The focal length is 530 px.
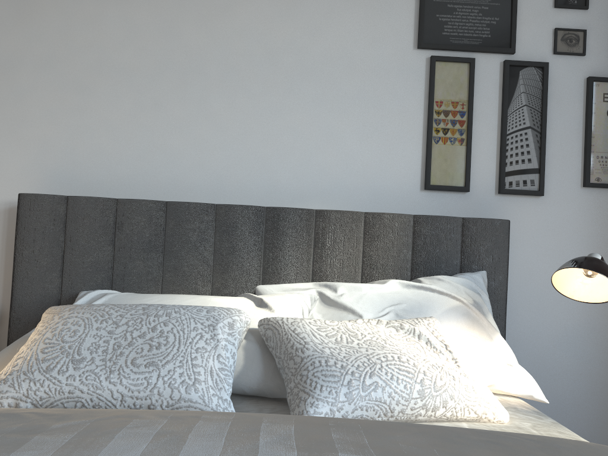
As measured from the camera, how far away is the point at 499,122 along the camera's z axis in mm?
1978

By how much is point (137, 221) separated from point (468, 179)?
120cm

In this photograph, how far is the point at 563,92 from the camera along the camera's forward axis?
6.51 ft

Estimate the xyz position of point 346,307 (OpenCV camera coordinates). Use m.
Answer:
(0.13, 0.22, 1.62)

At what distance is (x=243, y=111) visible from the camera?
6.45 feet

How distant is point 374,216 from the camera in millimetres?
1794

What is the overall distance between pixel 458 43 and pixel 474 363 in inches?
47.4

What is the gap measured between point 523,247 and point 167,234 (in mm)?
1294

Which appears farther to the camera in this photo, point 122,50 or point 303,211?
point 122,50

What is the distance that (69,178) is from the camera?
1.95 meters

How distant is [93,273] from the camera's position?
1770 millimetres

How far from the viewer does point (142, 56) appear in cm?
197

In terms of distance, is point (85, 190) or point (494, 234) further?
point (85, 190)

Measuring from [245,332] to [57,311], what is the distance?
445 mm

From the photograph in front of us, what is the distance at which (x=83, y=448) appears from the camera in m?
0.69

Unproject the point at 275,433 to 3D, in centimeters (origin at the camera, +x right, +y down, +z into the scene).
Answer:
(-4, 29, 78)

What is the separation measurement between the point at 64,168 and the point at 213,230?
64 cm

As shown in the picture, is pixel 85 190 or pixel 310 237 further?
pixel 85 190

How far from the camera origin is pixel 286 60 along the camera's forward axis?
1974mm

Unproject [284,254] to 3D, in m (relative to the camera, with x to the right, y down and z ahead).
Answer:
(-0.07, 0.06, 1.78)

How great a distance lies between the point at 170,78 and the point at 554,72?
1.45 meters
